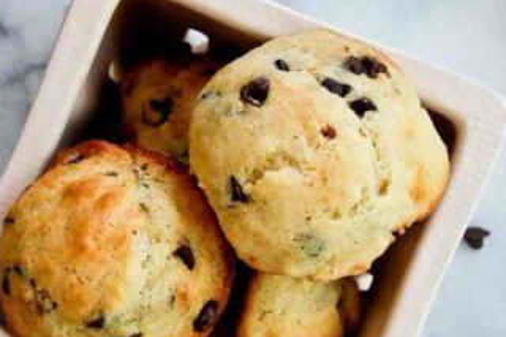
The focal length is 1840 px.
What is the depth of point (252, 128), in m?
0.49
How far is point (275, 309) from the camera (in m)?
0.53
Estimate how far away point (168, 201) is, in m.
0.51
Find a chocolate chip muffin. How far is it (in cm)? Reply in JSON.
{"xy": [313, 155], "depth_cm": 48.7}
